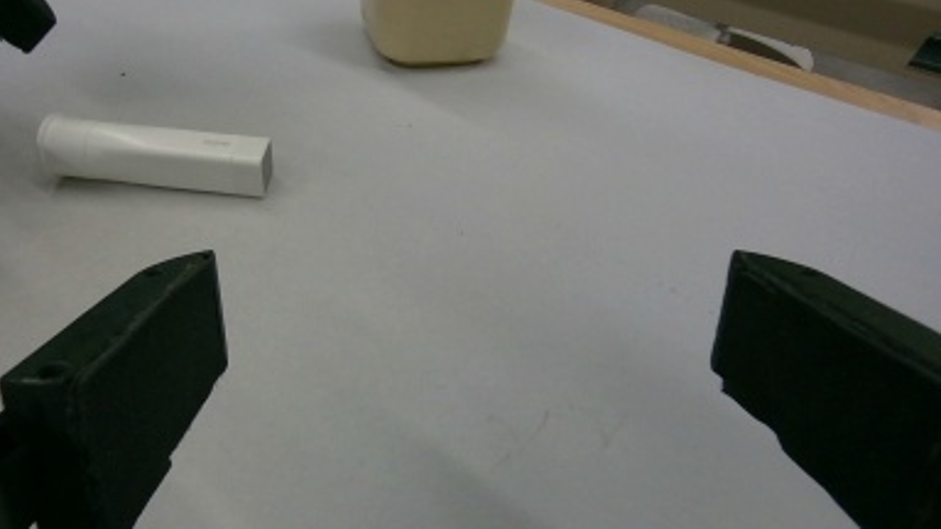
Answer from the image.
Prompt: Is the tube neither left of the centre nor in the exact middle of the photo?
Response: no

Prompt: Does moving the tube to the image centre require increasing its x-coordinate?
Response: yes

